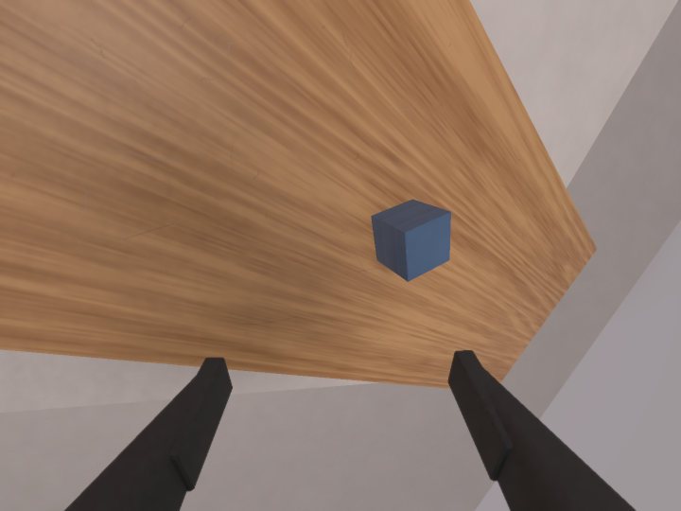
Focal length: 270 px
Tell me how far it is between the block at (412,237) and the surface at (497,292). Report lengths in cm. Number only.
21.1
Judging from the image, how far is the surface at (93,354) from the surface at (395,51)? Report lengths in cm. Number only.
22.7
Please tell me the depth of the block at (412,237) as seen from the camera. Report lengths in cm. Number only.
16.0
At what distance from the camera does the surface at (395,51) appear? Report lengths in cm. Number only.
14.9
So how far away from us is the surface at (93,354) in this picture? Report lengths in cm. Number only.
13.8
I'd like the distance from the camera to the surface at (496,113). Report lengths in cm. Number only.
20.1
